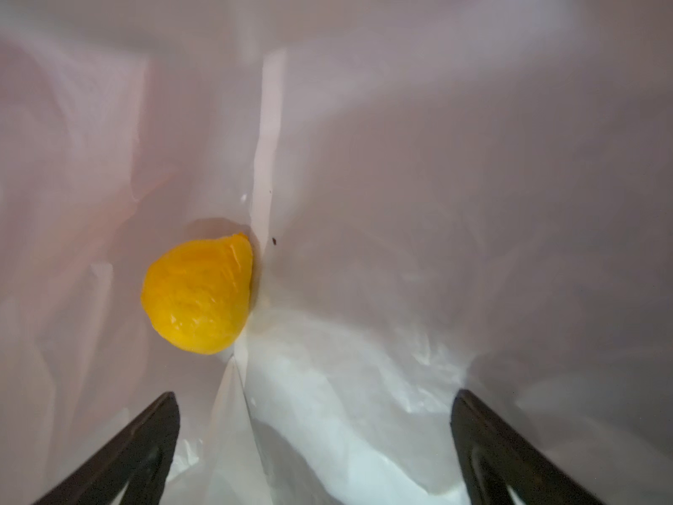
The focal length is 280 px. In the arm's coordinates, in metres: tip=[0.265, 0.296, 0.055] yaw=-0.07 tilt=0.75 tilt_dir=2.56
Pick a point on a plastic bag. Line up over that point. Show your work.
Plastic bag: at (472, 158)
Spot straight below the gripper: (358, 363)
Gap right in the image ≈ 0.037 m
Gap up in the image ≈ 0.077 m
Image right, in the arm's axes = (cos(yaw), sin(yaw)) = (cos(-0.07), sin(-0.07)) = (0.998, -0.070)
Image up, in the arm's axes = (-sin(yaw), cos(yaw)) = (0.070, 0.998)
Move = gap right × image right + gap up × image up = 0.037 × (0.998, -0.070) + 0.077 × (0.070, 0.998) = (0.042, 0.074) m
Goal = tip + move = (0.265, 0.296) + (0.042, 0.074) = (0.307, 0.370) m
Distance to move = √(0.042² + 0.074²) = 0.085 m
Lined up already (within 0.02 m)? 0.085 ≥ 0.02, so no
